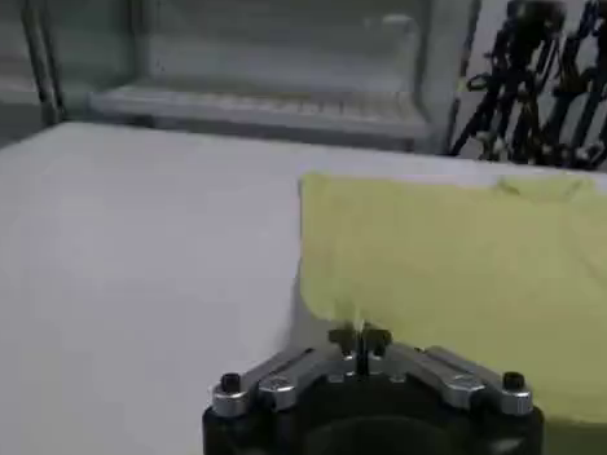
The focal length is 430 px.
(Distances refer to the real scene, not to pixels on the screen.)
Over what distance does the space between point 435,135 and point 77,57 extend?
92.2 centimetres

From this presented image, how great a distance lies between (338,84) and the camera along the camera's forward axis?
1.459 metres

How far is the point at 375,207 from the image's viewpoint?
50.4 cm

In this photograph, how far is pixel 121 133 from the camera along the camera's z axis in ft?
2.250

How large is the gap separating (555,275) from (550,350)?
0.116m

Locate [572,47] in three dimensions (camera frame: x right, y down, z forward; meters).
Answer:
(0.747, -0.501, 1.131)

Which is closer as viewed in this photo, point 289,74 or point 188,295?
point 188,295

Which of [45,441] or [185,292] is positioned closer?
[45,441]

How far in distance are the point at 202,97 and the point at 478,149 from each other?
0.937m

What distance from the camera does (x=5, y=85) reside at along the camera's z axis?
1.128m

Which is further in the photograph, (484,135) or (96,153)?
(484,135)

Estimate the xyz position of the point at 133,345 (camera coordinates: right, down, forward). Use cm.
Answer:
(-11.3, 7.9, 29.2)

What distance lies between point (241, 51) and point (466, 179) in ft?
3.481

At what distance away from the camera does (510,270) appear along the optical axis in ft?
1.253

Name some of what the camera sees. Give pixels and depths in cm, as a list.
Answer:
- T-shirt [526,273]: 38.0 cm

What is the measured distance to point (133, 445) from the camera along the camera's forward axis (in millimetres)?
228

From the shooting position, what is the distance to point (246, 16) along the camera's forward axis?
138.5cm

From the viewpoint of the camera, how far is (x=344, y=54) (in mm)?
1421
